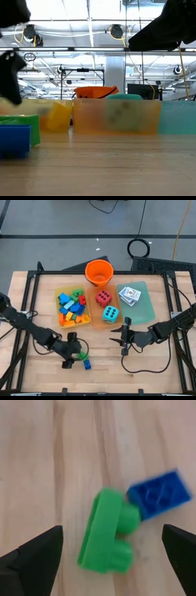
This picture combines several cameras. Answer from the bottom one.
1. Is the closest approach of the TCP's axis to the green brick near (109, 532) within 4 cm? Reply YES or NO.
YES
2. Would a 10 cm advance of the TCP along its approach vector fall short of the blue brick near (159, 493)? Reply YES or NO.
NO
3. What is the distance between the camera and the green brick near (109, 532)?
approx. 14.5 cm
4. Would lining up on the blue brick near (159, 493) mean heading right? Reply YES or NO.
YES
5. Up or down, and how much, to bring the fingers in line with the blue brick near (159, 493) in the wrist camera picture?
up: 0.4 cm
